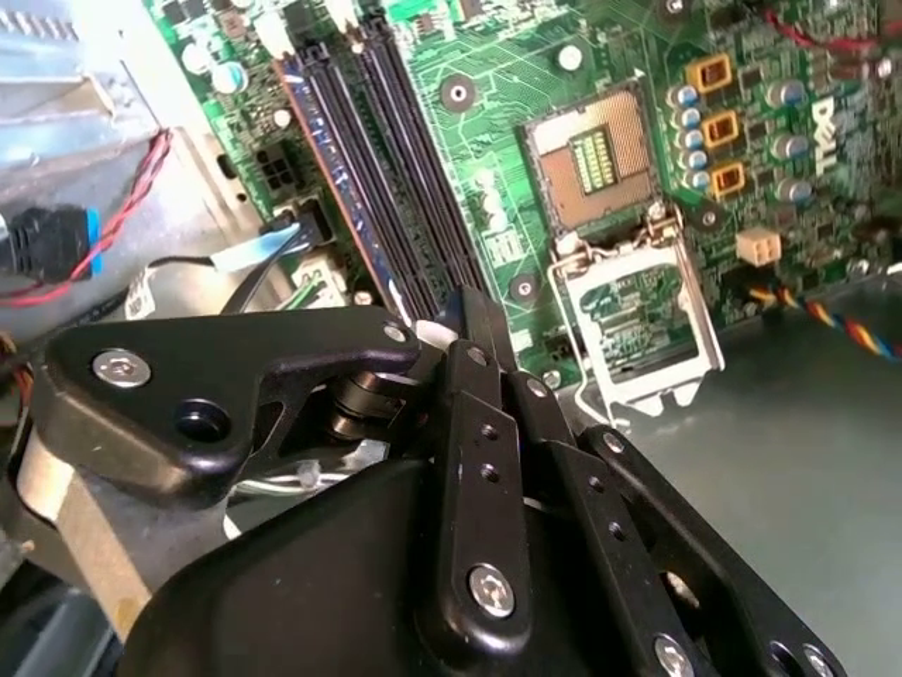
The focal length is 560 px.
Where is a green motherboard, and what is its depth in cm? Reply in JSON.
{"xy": [578, 116], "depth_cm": 19.2}
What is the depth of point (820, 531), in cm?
15.5
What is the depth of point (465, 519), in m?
0.07
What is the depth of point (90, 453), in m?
0.06
